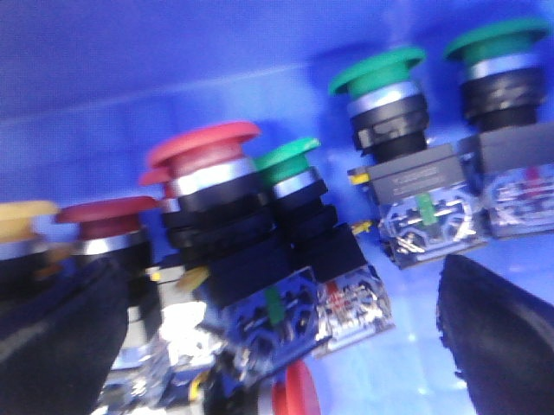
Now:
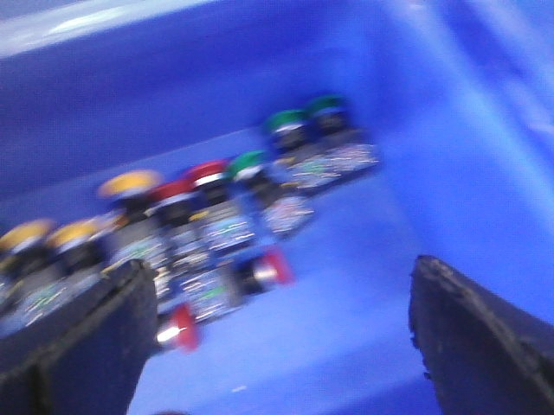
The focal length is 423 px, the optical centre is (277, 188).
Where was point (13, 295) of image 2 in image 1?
out of view
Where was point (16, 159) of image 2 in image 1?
out of view
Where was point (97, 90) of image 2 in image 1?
out of view
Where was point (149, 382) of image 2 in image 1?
out of view
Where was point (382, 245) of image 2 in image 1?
hidden
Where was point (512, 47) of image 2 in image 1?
out of view
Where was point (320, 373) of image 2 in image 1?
out of view
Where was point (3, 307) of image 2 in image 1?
out of view
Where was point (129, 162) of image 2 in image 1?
[40, 114]
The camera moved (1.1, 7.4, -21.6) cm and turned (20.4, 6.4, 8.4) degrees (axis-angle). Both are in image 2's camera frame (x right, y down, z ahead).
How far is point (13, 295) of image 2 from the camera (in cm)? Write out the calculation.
In image 1: out of view, so can't triangulate
Estimated depth ~ 32.3 cm
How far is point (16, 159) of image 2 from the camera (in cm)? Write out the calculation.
In image 1: out of view, so can't triangulate
Estimated depth ~ 33.4 cm
